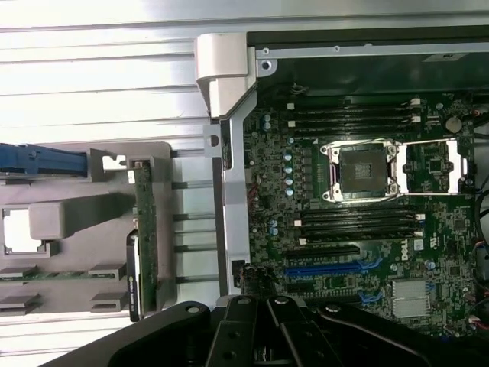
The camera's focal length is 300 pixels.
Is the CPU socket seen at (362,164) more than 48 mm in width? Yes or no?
yes
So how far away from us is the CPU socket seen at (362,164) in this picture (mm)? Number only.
360
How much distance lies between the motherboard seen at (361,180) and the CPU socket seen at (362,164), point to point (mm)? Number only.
18
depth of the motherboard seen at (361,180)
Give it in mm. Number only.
361
